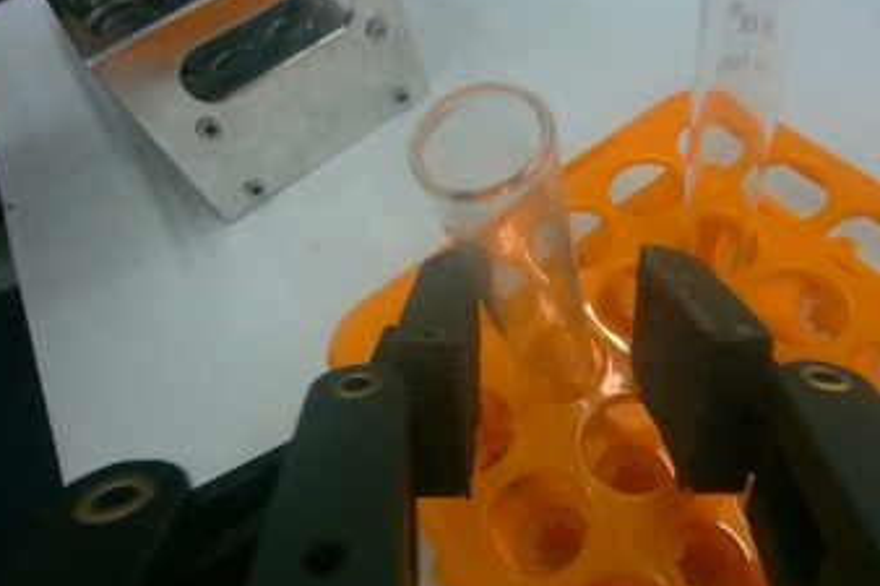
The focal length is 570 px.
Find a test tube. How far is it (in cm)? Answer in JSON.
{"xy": [745, 14], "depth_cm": 8.5}
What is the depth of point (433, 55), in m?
0.260
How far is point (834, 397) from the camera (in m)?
0.065
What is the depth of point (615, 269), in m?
0.127
